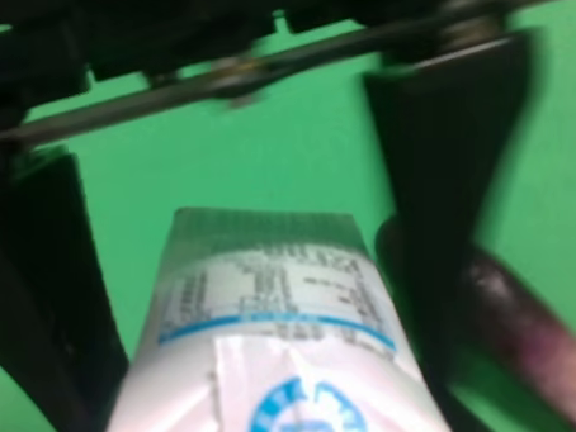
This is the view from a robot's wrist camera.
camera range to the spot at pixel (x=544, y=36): 406 mm
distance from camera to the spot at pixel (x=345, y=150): 396 mm
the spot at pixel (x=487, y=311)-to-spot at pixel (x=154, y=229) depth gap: 70 mm
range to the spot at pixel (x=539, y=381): 313 mm
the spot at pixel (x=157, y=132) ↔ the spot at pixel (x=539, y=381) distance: 226 mm
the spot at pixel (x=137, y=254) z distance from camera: 386 mm
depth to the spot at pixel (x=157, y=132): 414 mm
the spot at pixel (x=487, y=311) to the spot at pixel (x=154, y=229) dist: 168 mm
